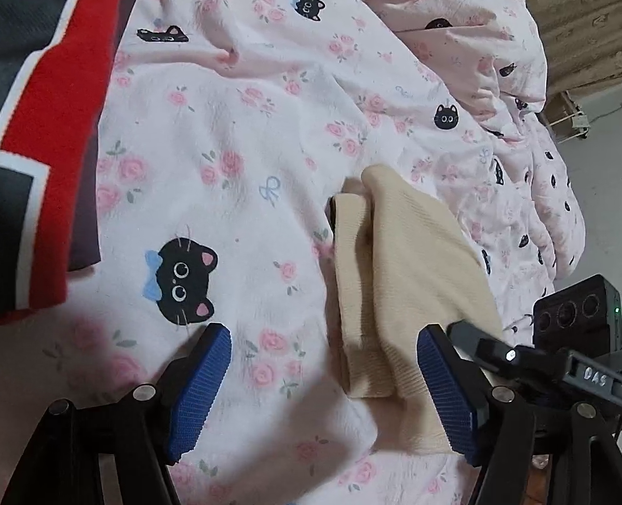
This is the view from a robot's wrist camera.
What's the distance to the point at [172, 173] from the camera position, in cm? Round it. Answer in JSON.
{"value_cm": 12}
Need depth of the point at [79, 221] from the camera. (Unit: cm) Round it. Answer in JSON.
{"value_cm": 7}
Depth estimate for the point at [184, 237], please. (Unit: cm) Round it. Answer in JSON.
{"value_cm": 12}
